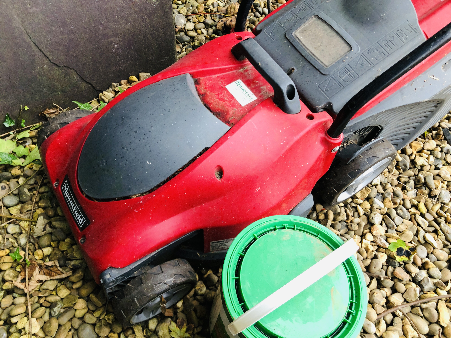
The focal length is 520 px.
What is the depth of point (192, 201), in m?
0.833
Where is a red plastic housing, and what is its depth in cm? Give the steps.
Location: (196, 192)
Opposite edges: (70, 224), (327, 113)
Span in pixels = √((327 - 70)² + (224 - 113)²) = 280 px
True span ≈ 45.9 cm
Depth = focal length × true span / span in pixels = 520 × 45.9 / 280 = 85.2 cm
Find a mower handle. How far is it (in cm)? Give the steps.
Location: (270, 75)
Opposite edges: (242, 40), (299, 111)
Span in pixels = √((299 - 242)² + (111 - 40)²) = 91 px
True span ≈ 14.9 cm
Depth = focal length × true span / span in pixels = 520 × 14.9 / 91 = 85.1 cm
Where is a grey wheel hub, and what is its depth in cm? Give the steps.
Location: (156, 302)
Opposite edges: (130, 322), (190, 285)
Span in pixels = √((190 - 130)² + (322 - 285)²) = 70 px
True span ≈ 12.8 cm
Depth = focal length × true span / span in pixels = 520 × 12.8 / 70 = 95.1 cm
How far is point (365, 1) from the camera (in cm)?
95.5
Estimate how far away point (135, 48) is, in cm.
124.9
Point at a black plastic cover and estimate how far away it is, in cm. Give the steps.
Location: (146, 138)
Opposite edges: (80, 185), (200, 102)
Span in pixels = √((200 - 80)² + (185 - 102)²) = 146 px
True span ≈ 23.8 cm
Depth = focal length × true span / span in pixels = 520 × 23.8 / 146 = 84.8 cm
